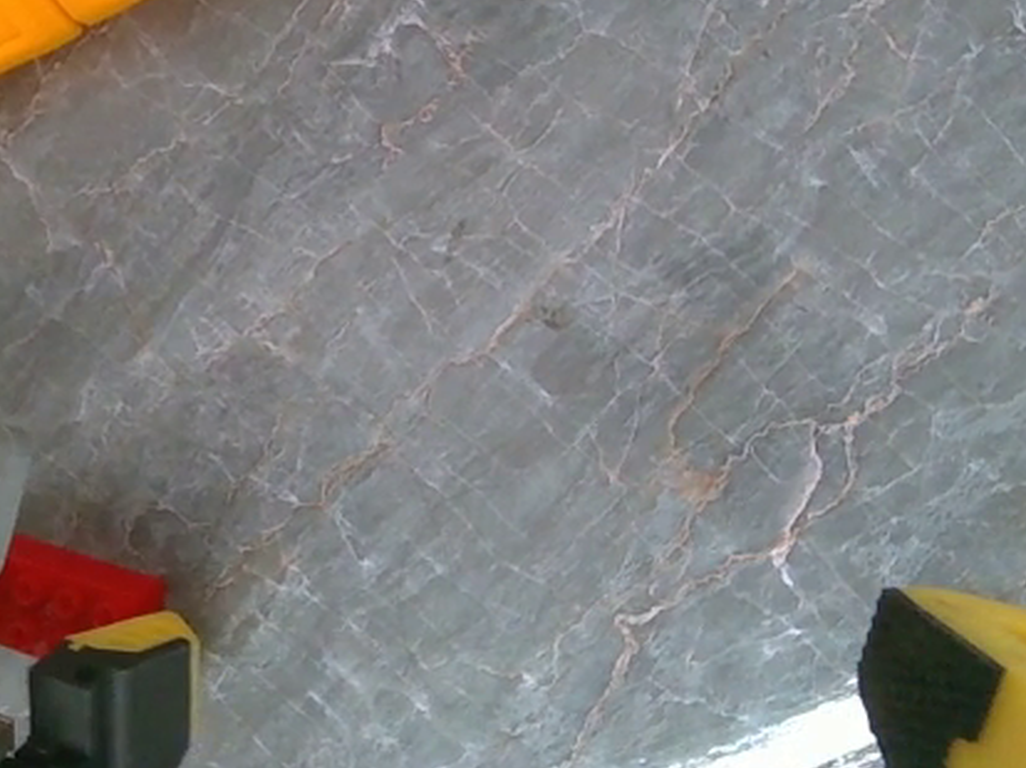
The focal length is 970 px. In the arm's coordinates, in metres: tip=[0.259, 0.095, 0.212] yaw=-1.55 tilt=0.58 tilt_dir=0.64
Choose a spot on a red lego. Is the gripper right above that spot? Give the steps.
Red lego: pixel (55, 593)
Where the gripper would land: (631, 398)
Gap right in the picture ≈ -0.183 m
Gap up in the picture ≈ -0.070 m
Picture right, in the arm's axes = (cos(yaw), sin(yaw)) = (cos(-1.55), sin(-1.55)) = (0.021, -1.000)
Picture up, in the arm's axes = (-sin(yaw), cos(yaw)) = (1.000, 0.021)
Move = gap right · picture right + gap up · picture up = -0.183 · (0.021, -1.000) + (-0.070) · (1.000, 0.021) = (-0.074, 0.182) m
New position = tip + move = (0.259, 0.095) + (-0.074, 0.182) = (0.185, 0.277) m
Length of the move = √((-0.074)² + 0.182²) = 0.196 m
Lined up (within 0.02 m)? 0.196 ≥ 0.02, so no
